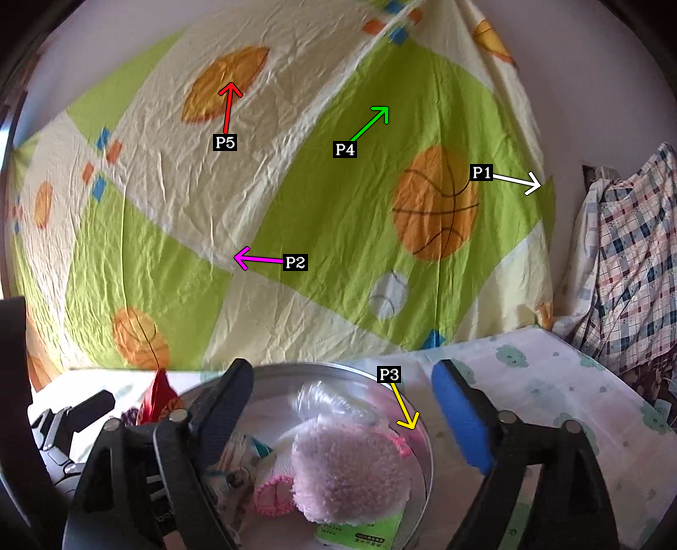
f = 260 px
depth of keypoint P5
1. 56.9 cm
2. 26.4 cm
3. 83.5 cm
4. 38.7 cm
2
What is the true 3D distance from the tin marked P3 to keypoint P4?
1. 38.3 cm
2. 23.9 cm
1
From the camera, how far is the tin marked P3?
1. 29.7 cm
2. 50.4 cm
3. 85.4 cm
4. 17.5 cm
4
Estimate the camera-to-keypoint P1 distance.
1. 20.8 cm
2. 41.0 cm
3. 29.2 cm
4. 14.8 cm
3
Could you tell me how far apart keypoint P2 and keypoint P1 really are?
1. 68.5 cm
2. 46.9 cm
2
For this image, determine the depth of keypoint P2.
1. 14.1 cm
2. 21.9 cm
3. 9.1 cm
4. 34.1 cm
4
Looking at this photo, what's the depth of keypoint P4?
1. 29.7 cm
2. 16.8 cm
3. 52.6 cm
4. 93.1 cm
1
